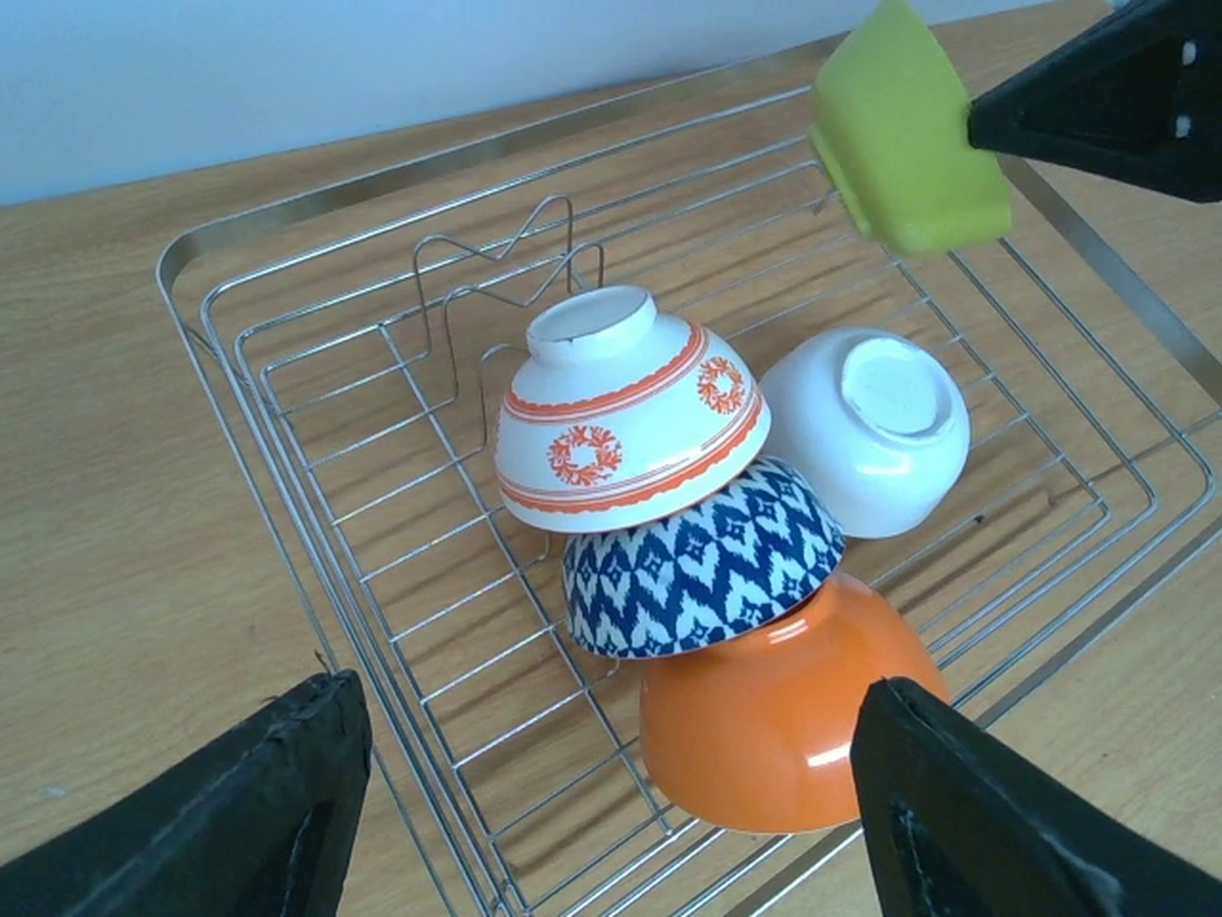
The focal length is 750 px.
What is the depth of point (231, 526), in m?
0.353
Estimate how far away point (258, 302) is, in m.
0.405
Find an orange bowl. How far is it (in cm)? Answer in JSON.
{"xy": [749, 717], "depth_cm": 24.3}
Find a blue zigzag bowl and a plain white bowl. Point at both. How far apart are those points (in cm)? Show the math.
Blue zigzag bowl: pixel (697, 577), depth: about 25.2 cm
Plain white bowl: pixel (871, 421), depth: about 34.2 cm
Difference in the image plane: about 10.7 cm
Depth difference = 34.2 - 25.2 = 9.0 cm
Distance = sqrt(difference in the image plane^2 + depth difference^2) = sqrt(10.7^2 + 9.0^2) = 14.0 cm
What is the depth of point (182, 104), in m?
0.398
